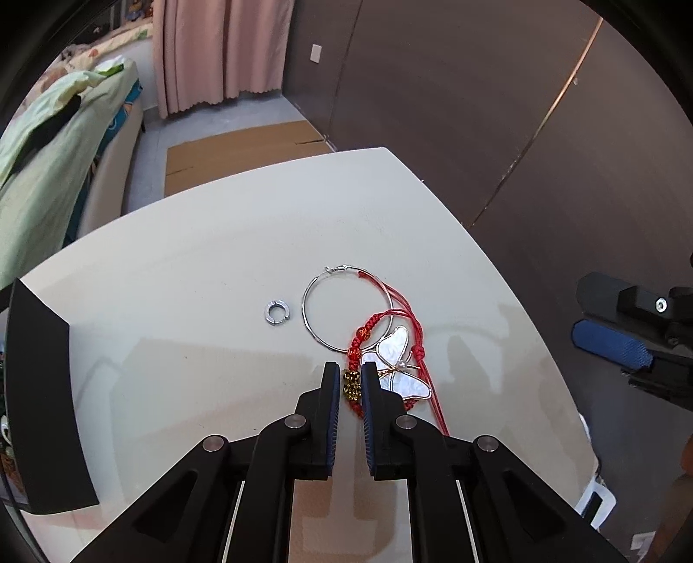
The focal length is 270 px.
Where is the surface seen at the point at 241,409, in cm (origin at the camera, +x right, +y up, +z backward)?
(-5.1, -5.2, -11.2)

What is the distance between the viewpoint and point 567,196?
0.331m

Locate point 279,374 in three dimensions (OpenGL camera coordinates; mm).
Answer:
(-34, -36, -124)

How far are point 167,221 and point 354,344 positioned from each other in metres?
0.154

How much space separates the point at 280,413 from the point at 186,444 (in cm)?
5.2

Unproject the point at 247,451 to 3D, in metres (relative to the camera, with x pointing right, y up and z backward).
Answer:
(-0.030, -0.045, -0.067)

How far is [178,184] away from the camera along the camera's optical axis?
0.753 meters

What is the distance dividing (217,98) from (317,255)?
1.505 meters

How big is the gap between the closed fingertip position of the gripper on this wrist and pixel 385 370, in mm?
19

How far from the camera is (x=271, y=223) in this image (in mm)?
166

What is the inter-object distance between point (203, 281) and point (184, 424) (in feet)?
0.262

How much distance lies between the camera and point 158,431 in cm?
9.6

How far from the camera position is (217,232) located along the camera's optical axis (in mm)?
155

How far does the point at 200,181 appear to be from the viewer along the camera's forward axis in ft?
2.545

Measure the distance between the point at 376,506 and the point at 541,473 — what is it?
0.393 ft

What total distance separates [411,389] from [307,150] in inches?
41.96

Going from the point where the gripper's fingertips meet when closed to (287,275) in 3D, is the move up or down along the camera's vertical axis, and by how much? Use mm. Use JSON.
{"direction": "up", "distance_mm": 50}

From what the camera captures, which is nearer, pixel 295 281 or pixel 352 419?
pixel 352 419

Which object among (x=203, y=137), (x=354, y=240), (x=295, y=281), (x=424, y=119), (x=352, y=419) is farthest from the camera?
(x=203, y=137)

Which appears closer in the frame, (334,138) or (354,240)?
(354,240)

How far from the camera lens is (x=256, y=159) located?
2.865ft

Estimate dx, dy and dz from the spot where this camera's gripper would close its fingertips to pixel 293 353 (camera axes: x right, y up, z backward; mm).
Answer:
(-27, 9, 0)

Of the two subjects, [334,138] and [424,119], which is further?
[334,138]

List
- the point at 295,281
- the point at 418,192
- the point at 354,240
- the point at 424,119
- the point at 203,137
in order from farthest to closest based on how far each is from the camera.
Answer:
the point at 203,137 > the point at 424,119 > the point at 418,192 > the point at 354,240 > the point at 295,281

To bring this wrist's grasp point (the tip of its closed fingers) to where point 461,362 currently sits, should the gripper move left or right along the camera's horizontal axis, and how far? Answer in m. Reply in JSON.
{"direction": "right", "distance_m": 0.067}

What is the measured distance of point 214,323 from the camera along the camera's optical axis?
12.9 cm

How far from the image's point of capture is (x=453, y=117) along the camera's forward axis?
47.7 cm
